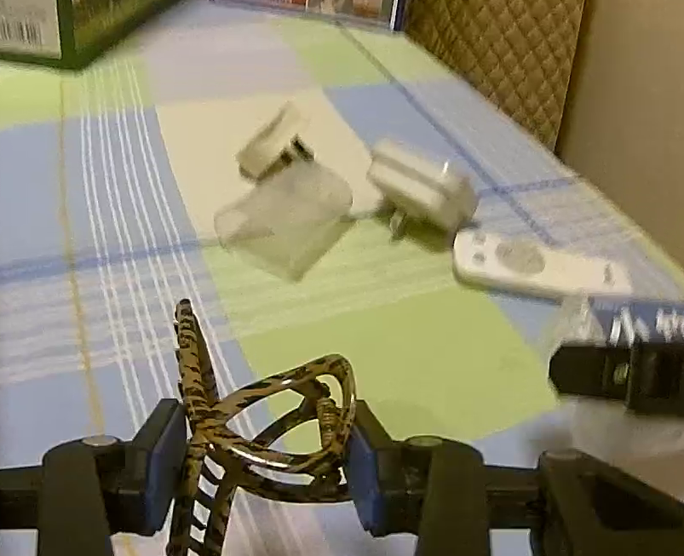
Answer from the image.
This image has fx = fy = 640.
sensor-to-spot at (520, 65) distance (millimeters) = 884
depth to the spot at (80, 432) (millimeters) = 258
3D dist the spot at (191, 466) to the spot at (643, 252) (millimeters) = 386
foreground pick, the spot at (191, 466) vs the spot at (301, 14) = spot at (191, 466)
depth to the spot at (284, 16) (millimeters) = 661
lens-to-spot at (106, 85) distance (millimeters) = 497
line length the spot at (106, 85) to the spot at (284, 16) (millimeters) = 249
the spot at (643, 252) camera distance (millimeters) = 418
